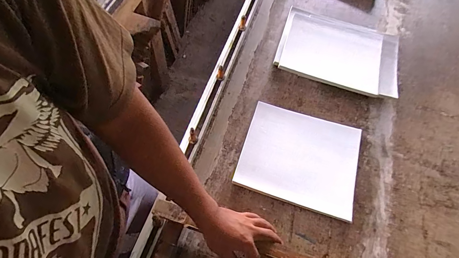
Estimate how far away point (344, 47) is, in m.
0.80
